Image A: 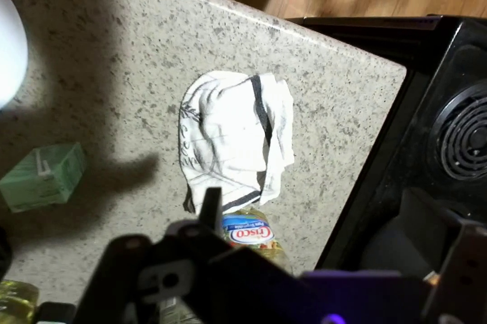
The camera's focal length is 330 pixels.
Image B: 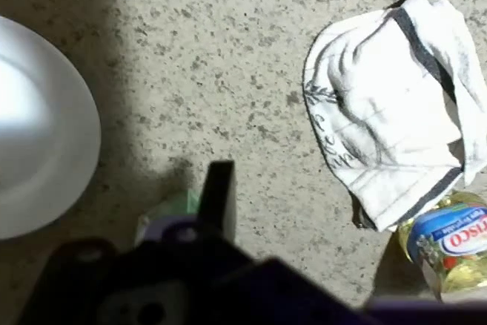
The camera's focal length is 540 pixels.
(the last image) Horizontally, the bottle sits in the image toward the right.
